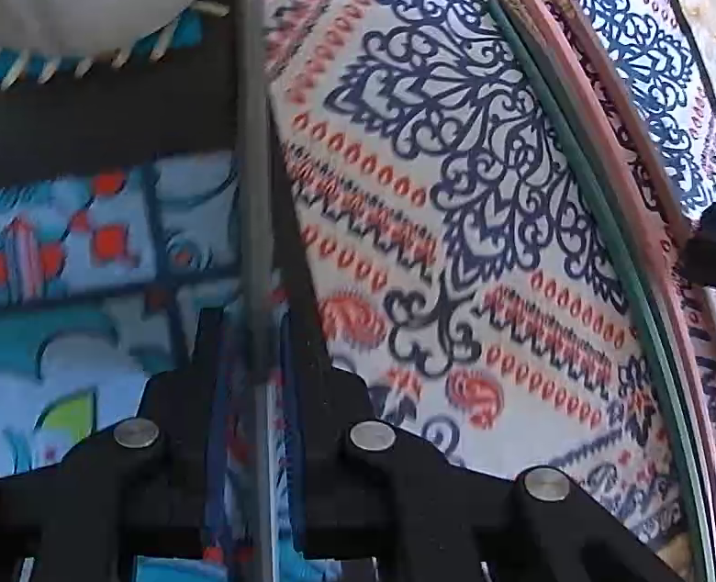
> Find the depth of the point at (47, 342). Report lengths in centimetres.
11.9 cm.
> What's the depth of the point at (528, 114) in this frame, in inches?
6.2 in.
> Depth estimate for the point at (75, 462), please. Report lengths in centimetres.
7.2 cm.
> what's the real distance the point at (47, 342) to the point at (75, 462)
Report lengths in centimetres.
5.9 cm.
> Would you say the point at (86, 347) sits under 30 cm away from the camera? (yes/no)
Yes.
